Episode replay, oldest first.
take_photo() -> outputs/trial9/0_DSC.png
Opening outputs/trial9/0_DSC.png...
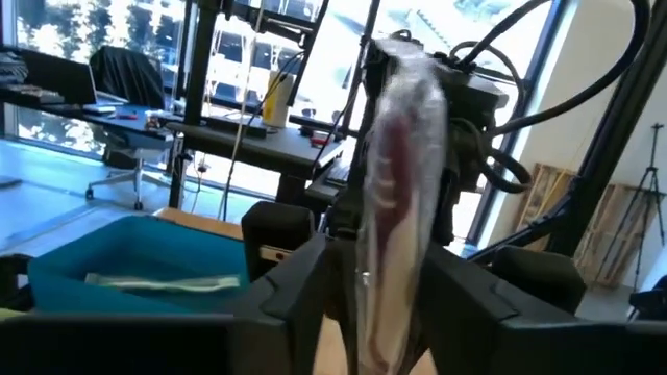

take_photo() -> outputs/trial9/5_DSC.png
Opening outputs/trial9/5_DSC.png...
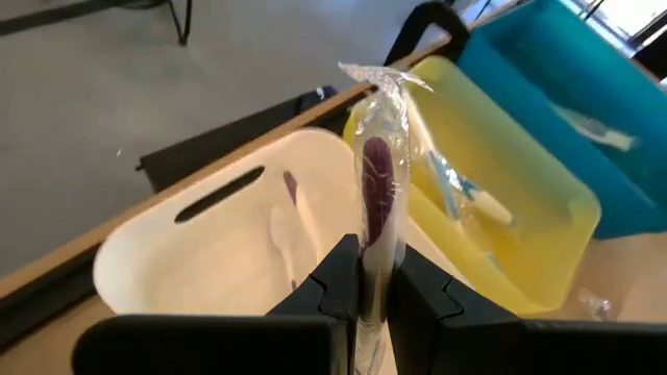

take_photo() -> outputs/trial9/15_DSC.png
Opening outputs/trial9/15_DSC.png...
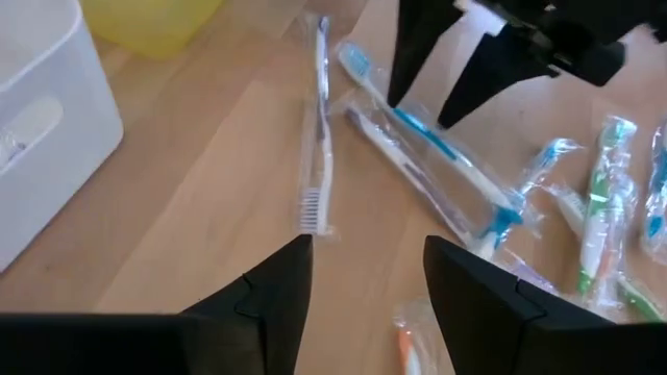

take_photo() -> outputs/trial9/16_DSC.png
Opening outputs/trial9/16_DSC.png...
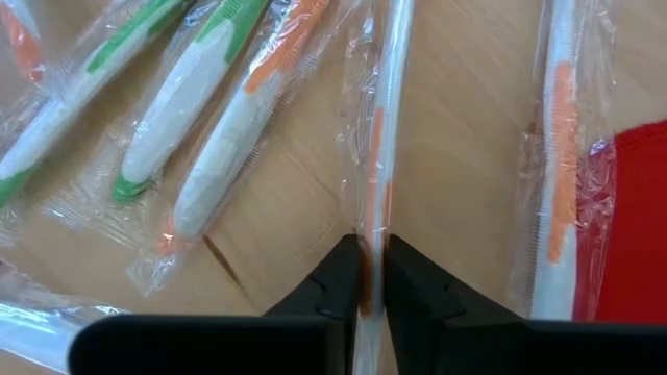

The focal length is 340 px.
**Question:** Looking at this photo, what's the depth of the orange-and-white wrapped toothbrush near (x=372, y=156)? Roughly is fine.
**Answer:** I'd estimate 11 cm.

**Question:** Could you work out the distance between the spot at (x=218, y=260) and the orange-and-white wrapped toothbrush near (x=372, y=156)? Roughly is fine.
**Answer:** The distance is about 6 cm.

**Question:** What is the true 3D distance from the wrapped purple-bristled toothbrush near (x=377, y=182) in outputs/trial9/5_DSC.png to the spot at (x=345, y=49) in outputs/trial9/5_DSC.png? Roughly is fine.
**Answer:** The distance is about 170 cm.

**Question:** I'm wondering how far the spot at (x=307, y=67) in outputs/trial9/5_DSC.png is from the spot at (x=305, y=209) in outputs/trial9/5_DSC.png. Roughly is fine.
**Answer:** Close to 142 cm.

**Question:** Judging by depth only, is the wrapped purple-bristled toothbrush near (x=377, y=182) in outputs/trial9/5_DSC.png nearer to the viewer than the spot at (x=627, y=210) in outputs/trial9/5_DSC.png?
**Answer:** yes

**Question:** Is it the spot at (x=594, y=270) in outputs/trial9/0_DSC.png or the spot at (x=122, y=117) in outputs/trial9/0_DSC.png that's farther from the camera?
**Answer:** The spot at (x=594, y=270) in outputs/trial9/0_DSC.png, by depth.

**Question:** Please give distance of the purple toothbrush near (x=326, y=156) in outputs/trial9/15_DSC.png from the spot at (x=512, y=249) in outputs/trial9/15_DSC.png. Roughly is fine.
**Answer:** My estimate is 14 cm.

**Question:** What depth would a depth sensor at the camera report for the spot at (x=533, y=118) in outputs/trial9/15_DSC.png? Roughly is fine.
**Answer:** Somewhere near 29 cm.

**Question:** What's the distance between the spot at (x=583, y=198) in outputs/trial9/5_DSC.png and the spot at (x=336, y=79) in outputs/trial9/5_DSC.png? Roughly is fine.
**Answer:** Straight line: 137 cm.

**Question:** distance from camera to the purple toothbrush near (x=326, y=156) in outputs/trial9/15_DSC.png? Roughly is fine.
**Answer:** Its depth is about 23 cm.

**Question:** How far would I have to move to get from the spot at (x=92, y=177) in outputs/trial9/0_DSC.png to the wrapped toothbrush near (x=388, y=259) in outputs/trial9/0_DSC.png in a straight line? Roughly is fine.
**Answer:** approx 351 cm

